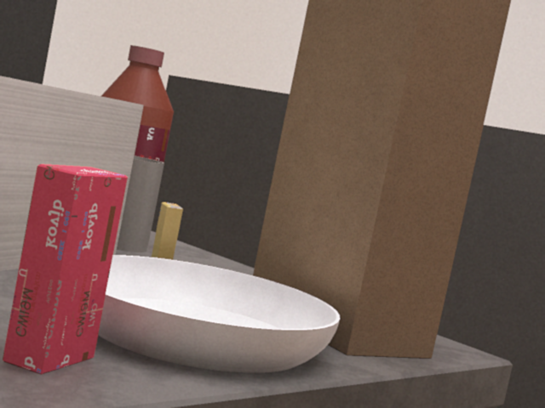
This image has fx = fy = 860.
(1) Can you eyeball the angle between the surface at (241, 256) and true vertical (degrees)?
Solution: 0 deg
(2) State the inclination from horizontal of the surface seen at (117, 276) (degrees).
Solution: 66 deg
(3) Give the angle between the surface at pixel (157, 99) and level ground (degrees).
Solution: 58 deg
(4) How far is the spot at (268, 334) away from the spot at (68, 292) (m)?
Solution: 0.09 m
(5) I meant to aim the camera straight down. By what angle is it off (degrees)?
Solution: 85 deg
